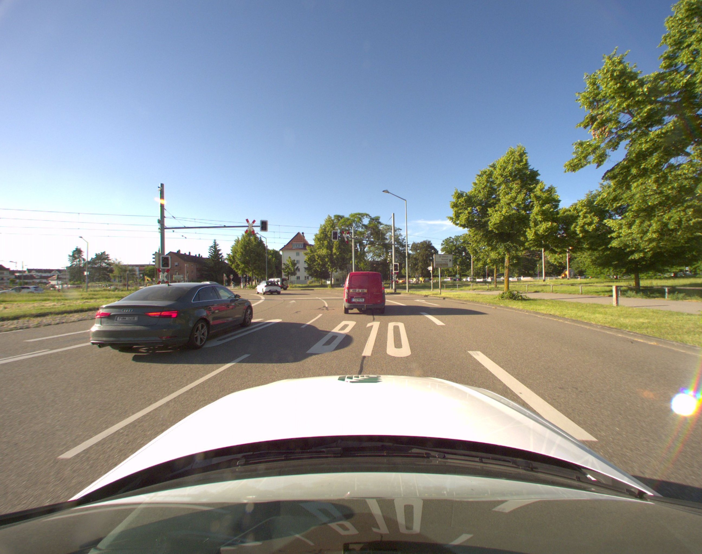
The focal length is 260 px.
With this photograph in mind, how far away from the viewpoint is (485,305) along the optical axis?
14.2 meters

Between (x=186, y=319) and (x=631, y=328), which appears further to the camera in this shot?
(x=631, y=328)

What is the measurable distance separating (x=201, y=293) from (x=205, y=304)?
1.20 ft

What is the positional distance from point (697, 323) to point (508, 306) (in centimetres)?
587

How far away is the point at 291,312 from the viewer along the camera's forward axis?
11.4m

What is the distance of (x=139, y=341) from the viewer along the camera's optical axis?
4362 mm

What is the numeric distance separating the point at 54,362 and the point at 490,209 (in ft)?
57.9

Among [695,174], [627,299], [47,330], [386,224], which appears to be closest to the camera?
[695,174]

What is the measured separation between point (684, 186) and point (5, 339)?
17734 mm

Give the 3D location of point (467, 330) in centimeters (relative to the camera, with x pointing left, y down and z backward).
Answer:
(-313, 153, -736)

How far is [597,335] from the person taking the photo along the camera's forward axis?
6643 mm

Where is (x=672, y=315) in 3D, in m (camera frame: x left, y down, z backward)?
(-10.87, 1.37, -9.01)

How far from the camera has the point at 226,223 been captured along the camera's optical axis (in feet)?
72.1

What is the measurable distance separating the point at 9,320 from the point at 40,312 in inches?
47.0

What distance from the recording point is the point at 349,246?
41.0 m

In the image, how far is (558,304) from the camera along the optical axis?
1287 centimetres

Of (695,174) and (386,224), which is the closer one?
(695,174)

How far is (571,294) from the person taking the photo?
1840 cm

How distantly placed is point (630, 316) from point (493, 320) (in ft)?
15.8

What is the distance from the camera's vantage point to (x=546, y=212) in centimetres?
1368

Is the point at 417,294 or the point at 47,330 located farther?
the point at 417,294

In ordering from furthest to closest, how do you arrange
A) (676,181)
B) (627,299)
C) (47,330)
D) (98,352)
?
(627,299)
(47,330)
(676,181)
(98,352)

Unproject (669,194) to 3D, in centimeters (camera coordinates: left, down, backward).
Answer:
(-1010, -260, -847)
